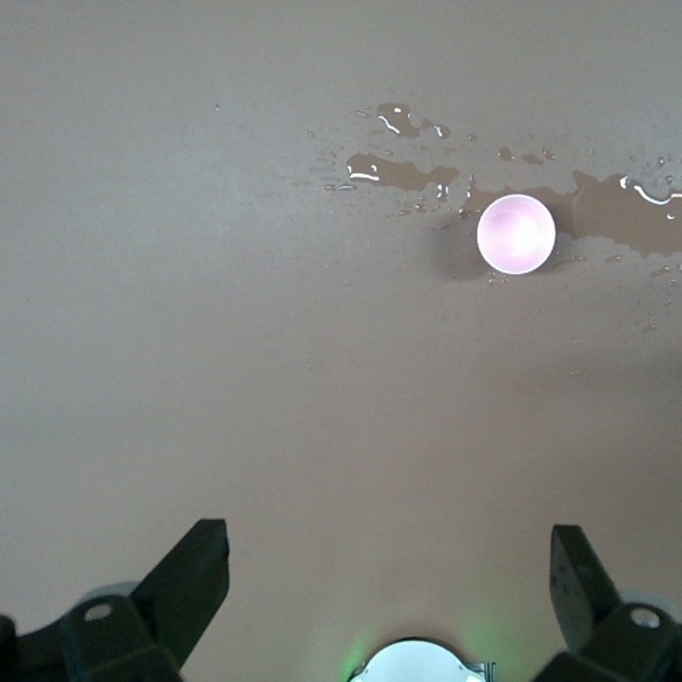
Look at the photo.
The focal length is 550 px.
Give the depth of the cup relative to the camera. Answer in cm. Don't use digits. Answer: fifty-six centimetres
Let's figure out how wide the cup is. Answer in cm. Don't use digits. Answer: eight centimetres
